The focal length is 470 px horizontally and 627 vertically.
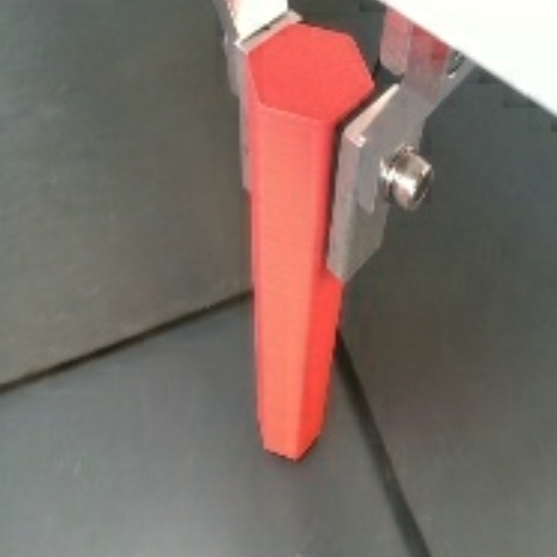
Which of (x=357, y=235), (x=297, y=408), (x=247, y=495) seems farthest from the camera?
(x=247, y=495)

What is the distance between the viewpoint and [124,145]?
240mm

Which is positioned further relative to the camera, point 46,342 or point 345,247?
point 46,342

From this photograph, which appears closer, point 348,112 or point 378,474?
point 348,112

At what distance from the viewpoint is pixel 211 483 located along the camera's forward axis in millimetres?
225

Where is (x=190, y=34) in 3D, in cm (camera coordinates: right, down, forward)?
(-4.5, -9.3, 24.3)

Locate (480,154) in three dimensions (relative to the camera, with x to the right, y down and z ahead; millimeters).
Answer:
(96, -44, 223)

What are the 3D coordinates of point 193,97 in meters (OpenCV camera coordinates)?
(-0.044, -0.071, 0.247)

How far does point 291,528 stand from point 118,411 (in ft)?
0.33

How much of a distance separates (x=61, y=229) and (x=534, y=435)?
229 mm

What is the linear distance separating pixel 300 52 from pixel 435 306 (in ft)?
0.43

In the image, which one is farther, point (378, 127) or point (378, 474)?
point (378, 474)

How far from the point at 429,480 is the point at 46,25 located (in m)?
0.24

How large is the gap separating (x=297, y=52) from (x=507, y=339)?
5.30 inches

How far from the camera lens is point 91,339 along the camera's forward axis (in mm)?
249

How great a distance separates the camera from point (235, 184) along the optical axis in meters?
0.26

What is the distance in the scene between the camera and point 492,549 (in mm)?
187

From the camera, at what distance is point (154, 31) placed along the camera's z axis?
23.8 centimetres

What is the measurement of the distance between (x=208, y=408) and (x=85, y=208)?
0.326 feet

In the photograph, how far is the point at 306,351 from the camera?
0.18 meters

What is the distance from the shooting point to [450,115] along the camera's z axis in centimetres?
23.8

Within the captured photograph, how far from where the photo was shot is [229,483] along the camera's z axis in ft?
0.74

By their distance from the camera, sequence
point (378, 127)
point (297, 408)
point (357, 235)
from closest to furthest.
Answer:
point (378, 127)
point (357, 235)
point (297, 408)
